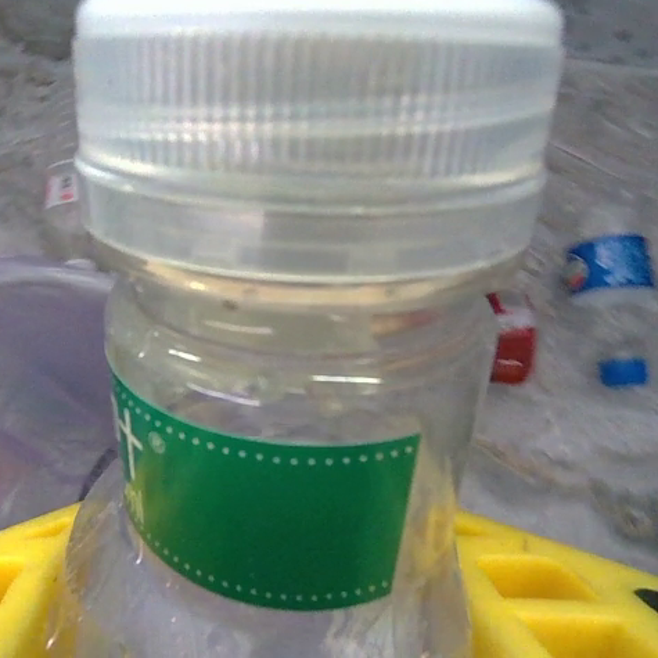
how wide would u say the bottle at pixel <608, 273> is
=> 64 millimeters.
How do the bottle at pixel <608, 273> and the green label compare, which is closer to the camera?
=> The green label.
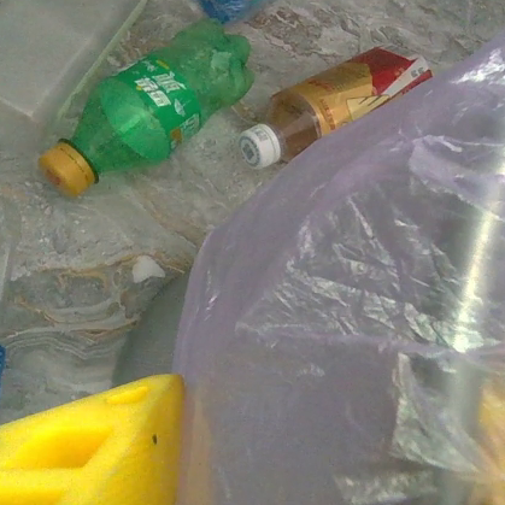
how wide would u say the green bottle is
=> 55 millimeters.
